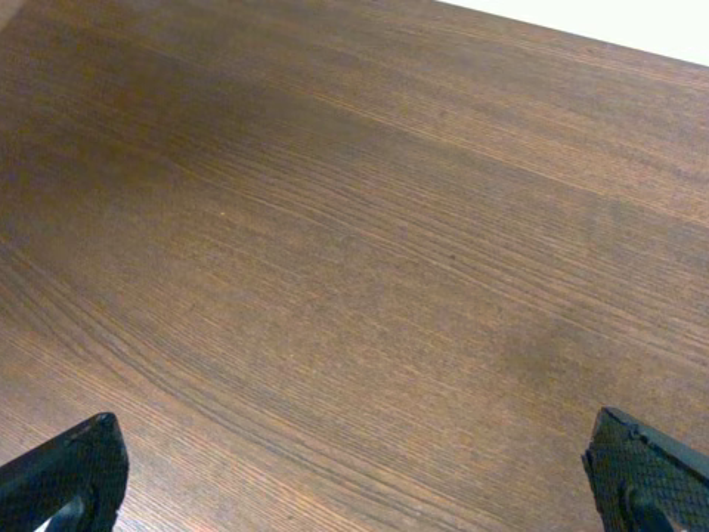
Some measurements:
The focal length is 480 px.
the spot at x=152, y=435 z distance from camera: 0.337 meters.
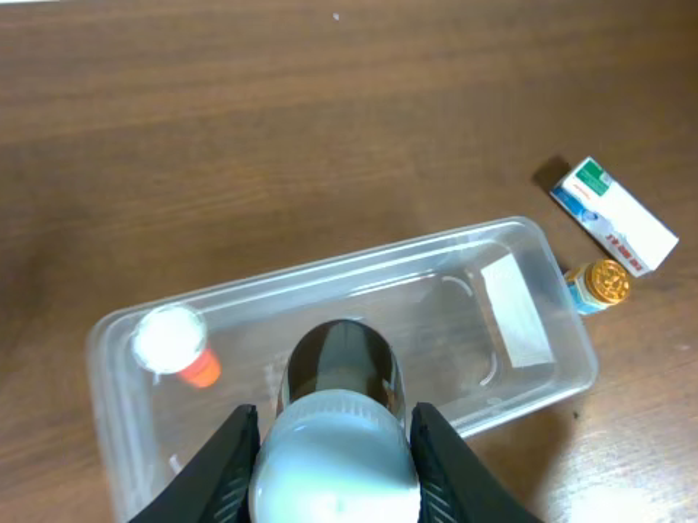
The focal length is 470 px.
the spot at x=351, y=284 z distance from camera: 0.412 meters.
